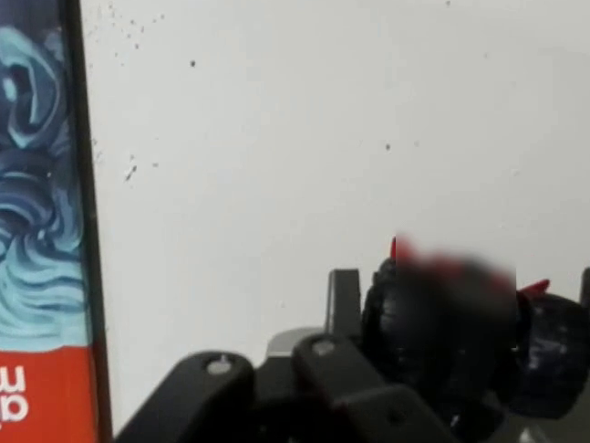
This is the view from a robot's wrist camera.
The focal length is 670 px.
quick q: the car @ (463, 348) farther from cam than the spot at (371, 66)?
nope
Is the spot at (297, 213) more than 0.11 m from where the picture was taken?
yep
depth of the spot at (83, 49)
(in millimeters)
214
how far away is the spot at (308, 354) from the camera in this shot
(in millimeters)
120
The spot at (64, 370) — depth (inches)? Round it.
9
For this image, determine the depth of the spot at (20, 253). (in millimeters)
213
